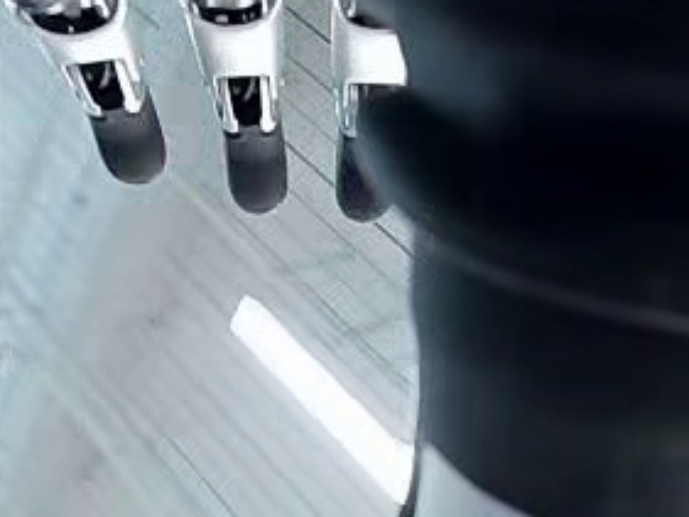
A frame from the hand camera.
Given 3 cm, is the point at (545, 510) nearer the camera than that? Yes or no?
No.
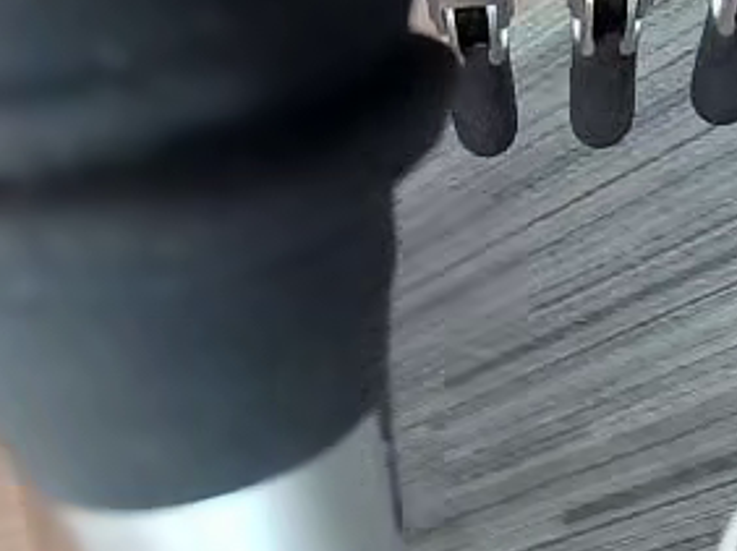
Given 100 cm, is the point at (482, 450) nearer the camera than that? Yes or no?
Yes.
